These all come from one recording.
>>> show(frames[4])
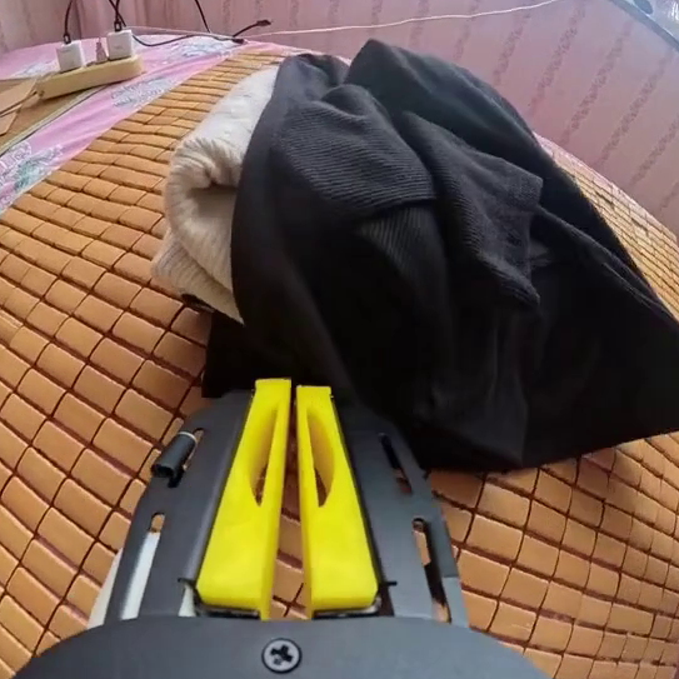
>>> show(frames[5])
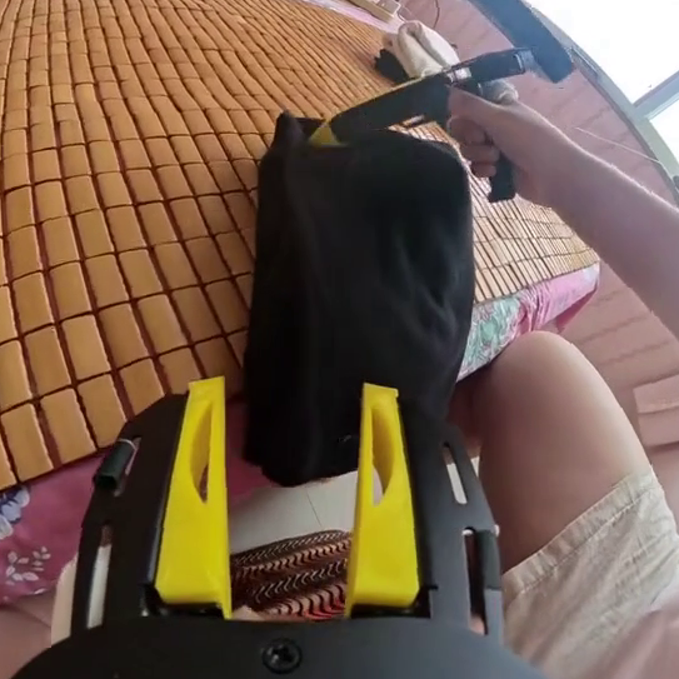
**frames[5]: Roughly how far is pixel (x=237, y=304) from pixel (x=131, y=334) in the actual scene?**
3.3 in

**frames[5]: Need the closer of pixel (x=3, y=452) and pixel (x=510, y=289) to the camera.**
pixel (x=3, y=452)

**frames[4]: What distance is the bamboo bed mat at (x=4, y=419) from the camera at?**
7.6 in

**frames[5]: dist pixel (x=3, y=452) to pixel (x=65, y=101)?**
13.6 in

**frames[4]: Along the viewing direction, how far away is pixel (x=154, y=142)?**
15.0 in

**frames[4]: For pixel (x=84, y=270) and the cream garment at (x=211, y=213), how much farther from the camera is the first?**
3.2 in

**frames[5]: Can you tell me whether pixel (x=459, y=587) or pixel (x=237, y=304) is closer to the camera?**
pixel (x=459, y=587)

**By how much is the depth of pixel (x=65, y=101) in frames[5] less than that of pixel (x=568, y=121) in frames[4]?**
27.1 in

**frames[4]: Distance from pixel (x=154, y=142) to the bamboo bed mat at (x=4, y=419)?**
14.7 in

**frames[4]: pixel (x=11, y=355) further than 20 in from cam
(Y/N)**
N

